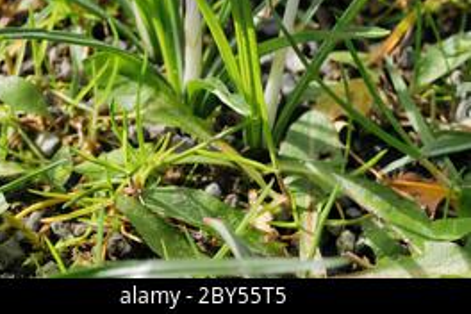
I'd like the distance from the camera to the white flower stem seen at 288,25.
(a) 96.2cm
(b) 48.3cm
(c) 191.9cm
(b)
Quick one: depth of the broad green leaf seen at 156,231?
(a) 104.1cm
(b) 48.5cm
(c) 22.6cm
(b)
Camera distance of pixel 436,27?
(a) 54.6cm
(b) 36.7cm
(a)
